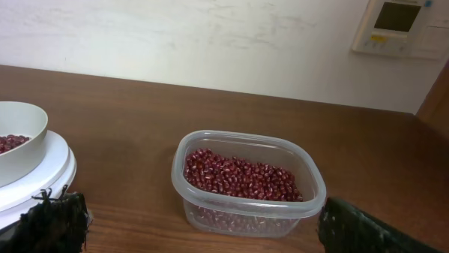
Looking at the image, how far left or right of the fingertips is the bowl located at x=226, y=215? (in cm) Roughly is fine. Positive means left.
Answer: -2
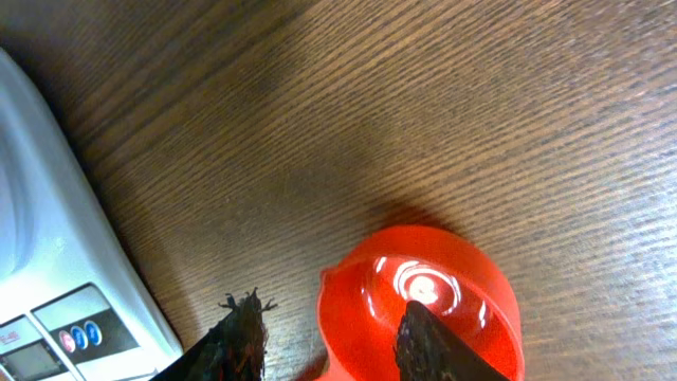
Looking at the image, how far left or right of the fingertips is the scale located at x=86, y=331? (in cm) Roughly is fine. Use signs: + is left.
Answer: 13
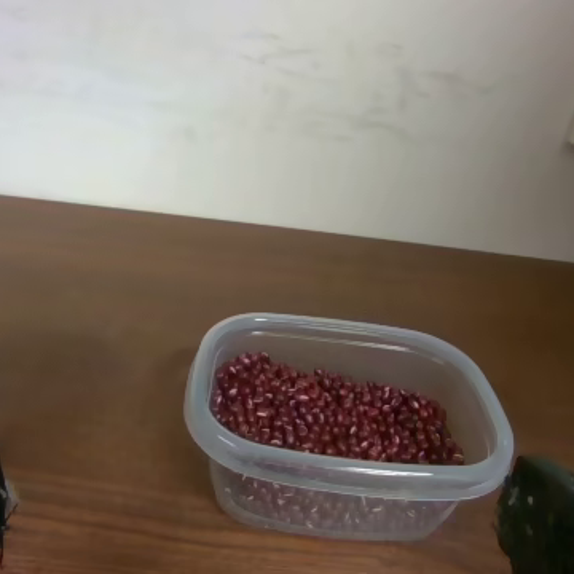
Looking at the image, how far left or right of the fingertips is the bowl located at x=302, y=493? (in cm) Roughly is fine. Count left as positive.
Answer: -2
